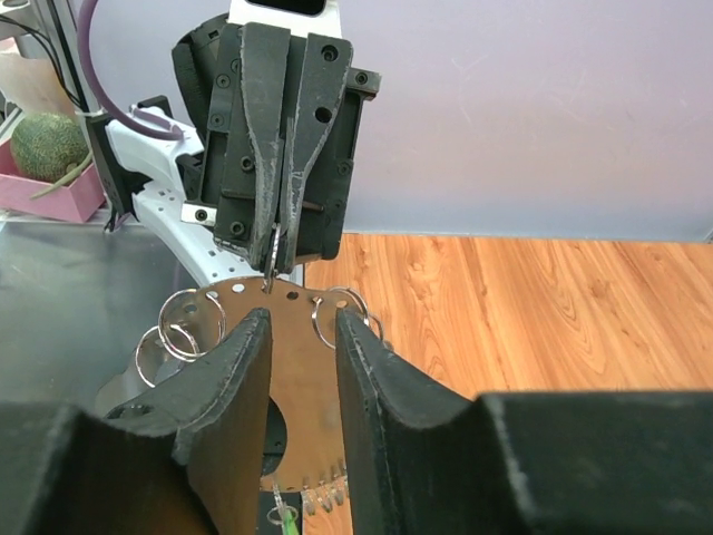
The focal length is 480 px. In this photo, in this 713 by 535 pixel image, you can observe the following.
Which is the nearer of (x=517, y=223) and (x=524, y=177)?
(x=524, y=177)

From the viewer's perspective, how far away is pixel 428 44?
0.603 metres

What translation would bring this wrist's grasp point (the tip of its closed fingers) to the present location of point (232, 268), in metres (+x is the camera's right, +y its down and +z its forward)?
(-0.104, -0.017, 0.321)

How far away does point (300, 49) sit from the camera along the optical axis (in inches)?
8.26

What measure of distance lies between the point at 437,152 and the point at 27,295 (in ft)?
2.013

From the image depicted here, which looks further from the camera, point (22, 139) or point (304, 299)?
point (22, 139)

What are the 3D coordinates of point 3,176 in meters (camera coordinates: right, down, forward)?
(-0.520, -0.134, 0.649)

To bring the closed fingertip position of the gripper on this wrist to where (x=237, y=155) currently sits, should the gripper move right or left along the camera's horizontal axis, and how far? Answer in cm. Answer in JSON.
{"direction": "left", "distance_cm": 3.3}

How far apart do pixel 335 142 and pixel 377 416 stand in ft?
0.562

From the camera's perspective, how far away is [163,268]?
26.29 inches

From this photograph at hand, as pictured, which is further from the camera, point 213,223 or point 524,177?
point 524,177

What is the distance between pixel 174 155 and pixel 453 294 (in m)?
0.441

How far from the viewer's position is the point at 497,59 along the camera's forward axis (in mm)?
626

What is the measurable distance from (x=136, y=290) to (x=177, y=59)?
0.432m

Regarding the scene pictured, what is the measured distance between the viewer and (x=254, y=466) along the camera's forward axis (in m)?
0.101

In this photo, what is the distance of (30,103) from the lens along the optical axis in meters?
0.749

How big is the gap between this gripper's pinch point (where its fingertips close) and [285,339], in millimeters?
21

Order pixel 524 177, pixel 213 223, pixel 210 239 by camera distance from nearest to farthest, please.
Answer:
pixel 213 223 < pixel 210 239 < pixel 524 177

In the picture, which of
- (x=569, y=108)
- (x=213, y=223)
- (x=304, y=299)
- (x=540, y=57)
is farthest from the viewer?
(x=569, y=108)

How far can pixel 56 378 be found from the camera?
0.534 meters

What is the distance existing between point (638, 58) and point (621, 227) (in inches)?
11.96

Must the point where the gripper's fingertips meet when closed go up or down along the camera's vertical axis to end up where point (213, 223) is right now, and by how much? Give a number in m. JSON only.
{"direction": "up", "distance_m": 0.039}

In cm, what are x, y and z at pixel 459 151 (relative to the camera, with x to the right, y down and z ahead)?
(14.9, -17.1, 72.0)

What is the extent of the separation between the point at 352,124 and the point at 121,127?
333 mm

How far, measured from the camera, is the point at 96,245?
681mm

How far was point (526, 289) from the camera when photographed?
719mm

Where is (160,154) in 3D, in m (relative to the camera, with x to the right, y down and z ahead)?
(-0.177, -0.102, 0.415)
